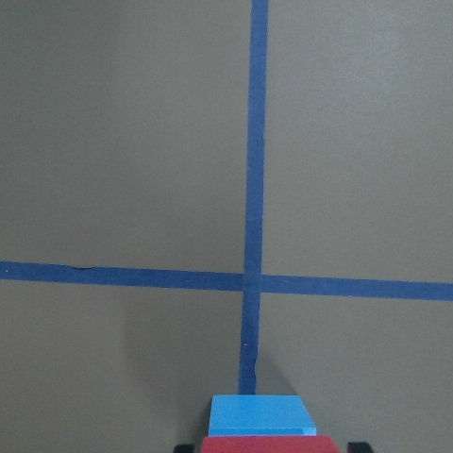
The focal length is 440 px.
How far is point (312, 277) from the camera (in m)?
0.249
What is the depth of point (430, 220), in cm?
25.2
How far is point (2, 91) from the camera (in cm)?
25.2
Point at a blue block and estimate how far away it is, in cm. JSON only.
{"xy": [242, 424], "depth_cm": 19.9}
